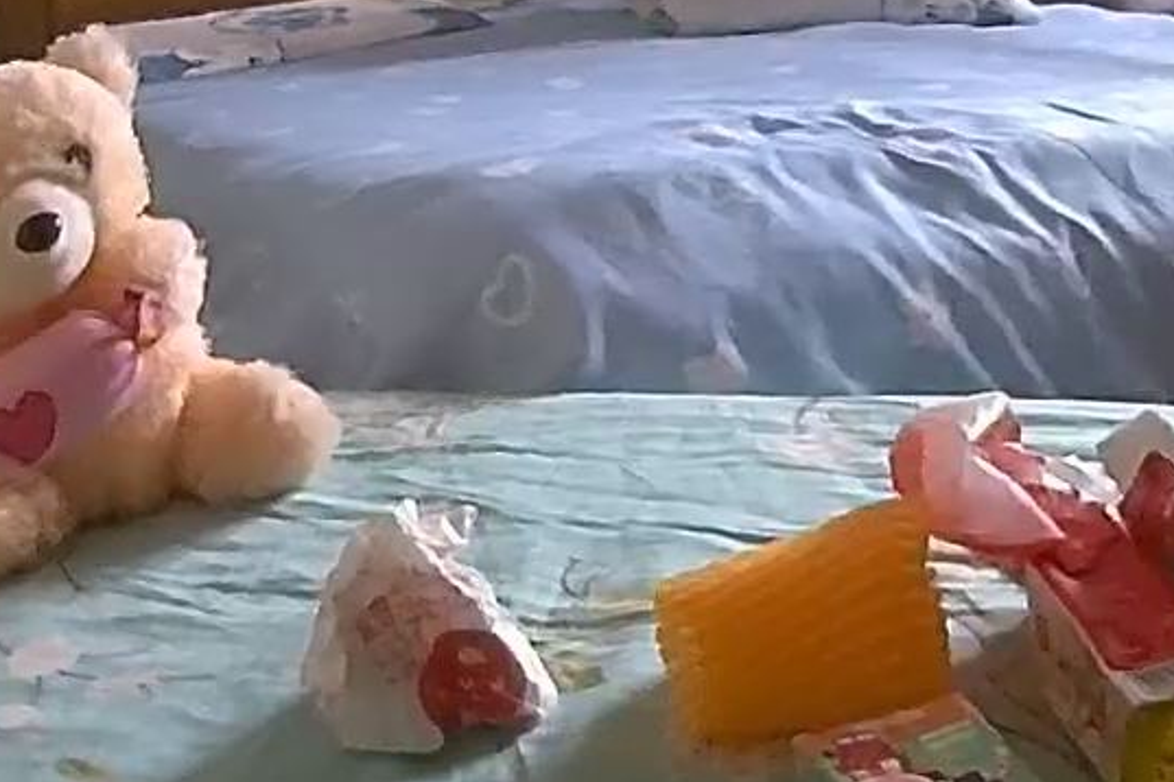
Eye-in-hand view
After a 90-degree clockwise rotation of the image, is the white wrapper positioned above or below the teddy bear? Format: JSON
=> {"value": "below"}
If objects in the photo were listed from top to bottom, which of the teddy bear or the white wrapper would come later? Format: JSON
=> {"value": "the white wrapper"}
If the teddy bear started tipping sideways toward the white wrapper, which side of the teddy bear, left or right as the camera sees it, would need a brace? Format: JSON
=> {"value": "right"}
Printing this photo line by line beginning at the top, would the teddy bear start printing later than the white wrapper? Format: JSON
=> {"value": "no"}
